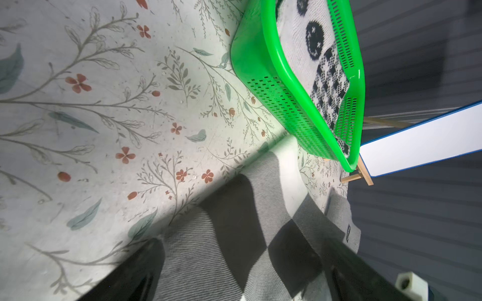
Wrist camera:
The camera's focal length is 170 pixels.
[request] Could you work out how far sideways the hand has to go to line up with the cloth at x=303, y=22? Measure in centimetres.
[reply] Around 10.6 cm right.
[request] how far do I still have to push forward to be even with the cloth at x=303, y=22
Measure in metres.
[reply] Still 0.280 m.
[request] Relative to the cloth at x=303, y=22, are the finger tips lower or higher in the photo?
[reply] The finger tips are lower in the photo.
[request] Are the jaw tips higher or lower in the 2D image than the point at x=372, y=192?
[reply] The jaw tips are lower in the 2D image.
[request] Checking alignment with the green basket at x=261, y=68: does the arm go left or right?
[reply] That's right.
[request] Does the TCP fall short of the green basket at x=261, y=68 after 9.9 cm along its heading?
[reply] yep
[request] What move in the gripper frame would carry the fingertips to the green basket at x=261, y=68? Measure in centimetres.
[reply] Go 2.6 cm right, 7.8 cm up and 16.0 cm forward.
